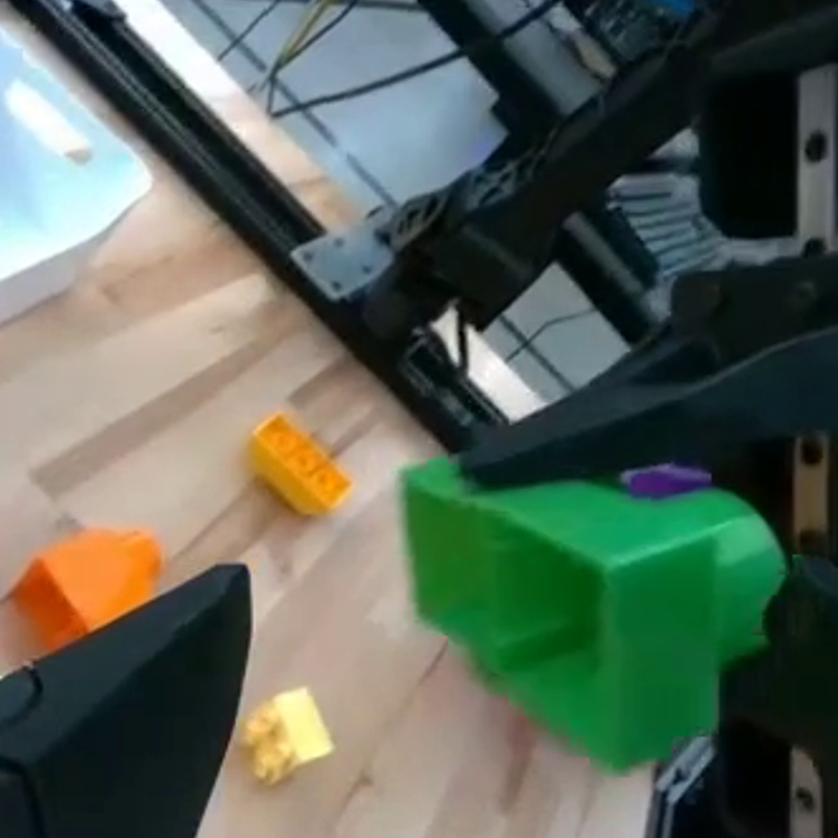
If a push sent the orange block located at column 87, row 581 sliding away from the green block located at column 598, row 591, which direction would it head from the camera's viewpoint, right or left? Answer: Left.
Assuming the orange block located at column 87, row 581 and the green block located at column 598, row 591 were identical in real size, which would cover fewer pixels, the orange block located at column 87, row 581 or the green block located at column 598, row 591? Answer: The orange block.
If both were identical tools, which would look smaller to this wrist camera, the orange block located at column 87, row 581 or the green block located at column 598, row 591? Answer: The orange block.
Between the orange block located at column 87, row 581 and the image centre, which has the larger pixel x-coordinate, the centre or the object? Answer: The centre.
